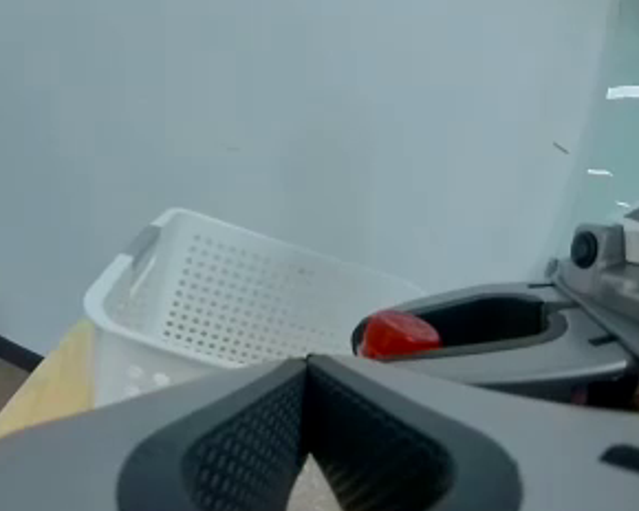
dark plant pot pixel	not found
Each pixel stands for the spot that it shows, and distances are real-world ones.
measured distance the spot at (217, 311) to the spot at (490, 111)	100.3 cm
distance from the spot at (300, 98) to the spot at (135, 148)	49.1 cm
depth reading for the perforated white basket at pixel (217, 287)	44.0 cm
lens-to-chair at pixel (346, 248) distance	not in the image
